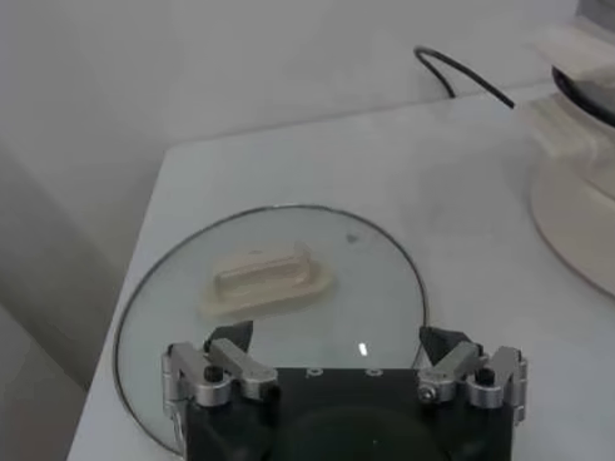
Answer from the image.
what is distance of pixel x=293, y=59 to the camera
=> I'd estimate 579 mm.
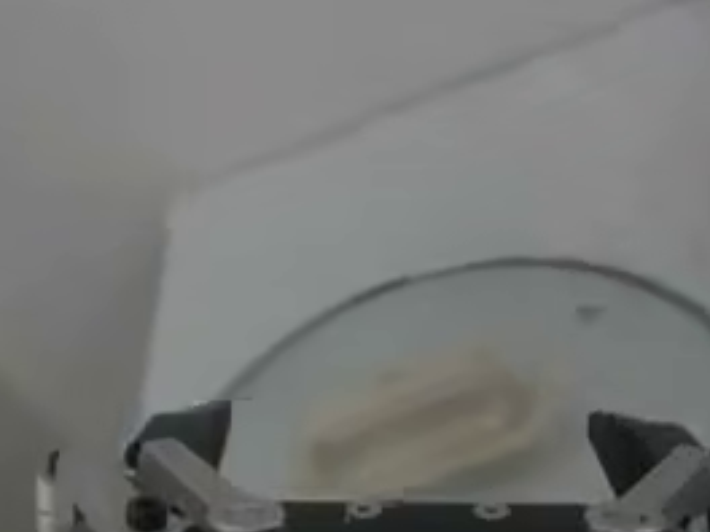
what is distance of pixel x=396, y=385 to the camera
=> I'd estimate 346 mm.
